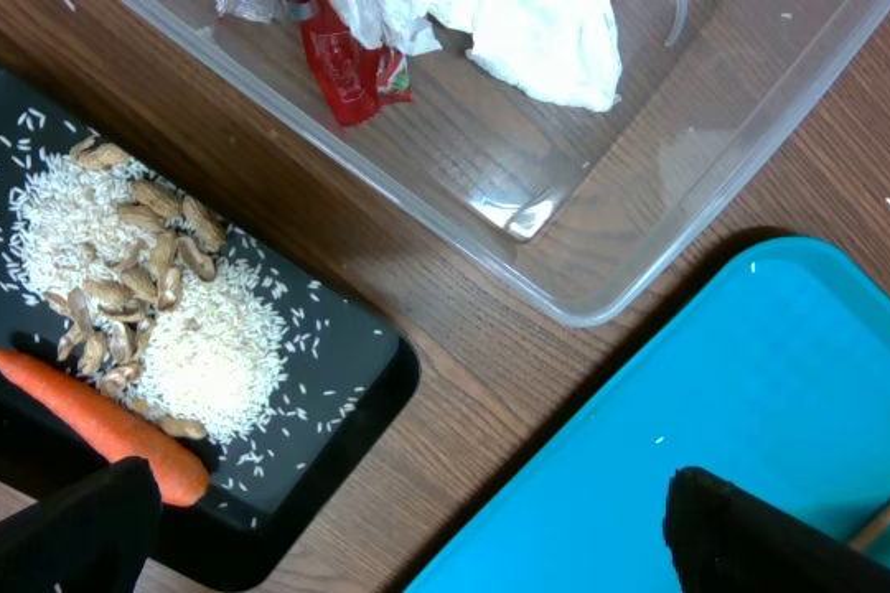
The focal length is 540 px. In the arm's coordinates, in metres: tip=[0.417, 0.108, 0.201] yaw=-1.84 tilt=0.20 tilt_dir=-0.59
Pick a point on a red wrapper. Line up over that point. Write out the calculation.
Red wrapper: pixel (346, 74)
Going straight down, the gripper lands at: (388, 261)
Error right in the image ≈ -0.019 m
Error up in the image ≈ 0.090 m
Image right, in the arm's axes = (cos(yaw), sin(yaw)) = (cos(-1.84), sin(-1.84)) = (-0.266, -0.964)
Image up, in the arm's axes = (-sin(yaw), cos(yaw)) = (0.964, -0.266)
Move = error right × image right + error up × image up = -0.019 × (-0.266, -0.964) + 0.090 × (0.964, -0.266) = (0.092, -0.006) m
New position = tip + move = (0.417, 0.108) + (0.092, -0.006) = (0.509, 0.102) m
Distance to move = √(0.092² + (-0.006)²) = 0.092 m
Already lined up (within 0.02 m)? 0.092 ≥ 0.02, so no
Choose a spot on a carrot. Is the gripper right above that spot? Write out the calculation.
Carrot: pixel (101, 425)
Going straight down, the gripper lands at: (388, 261)
Error right in the image ≈ -0.158 m
Error up in the image ≈ -0.088 m
Image right, in the arm's axes = (cos(yaw), sin(yaw)) = (cos(-1.84), sin(-1.84)) = (-0.266, -0.964)
Image up, in the arm's axes = (-sin(yaw), cos(yaw)) = (0.964, -0.266)
Move = error right × image right + error up × image up = -0.158 × (-0.266, -0.964) + (-0.088) × (0.964, -0.266) = (-0.043, 0.176) m
New position = tip + move = (0.417, 0.108) + (-0.043, 0.176) = (0.374, 0.284) m
Distance to move = √((-0.043)² + 0.176²) = 0.181 m
Lined up (within 0.02 m)? 0.181 ≥ 0.02, so no
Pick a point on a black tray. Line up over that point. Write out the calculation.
Black tray: pixel (363, 379)
Going straight down, the gripper lands at: (388, 261)
Error right in the image ≈ -0.015 m
Error up in the image ≈ -0.070 m
Image right, in the arm's axes = (cos(yaw), sin(yaw)) = (cos(-1.84), sin(-1.84)) = (-0.266, -0.964)
Image up, in the arm's axes = (-sin(yaw), cos(yaw)) = (0.964, -0.266)
Move = error right × image right + error up × image up = -0.015 × (-0.266, -0.964) + (-0.070) × (0.964, -0.266) = (-0.063, 0.033) m
New position = tip + move = (0.417, 0.108) + (-0.063, 0.033) = (0.354, 0.141) m
Distance to move = √((-0.063)² + 0.033²) = 0.071 m
Already lined up (within 0.02 m)? 0.071 ≥ 0.02, so no
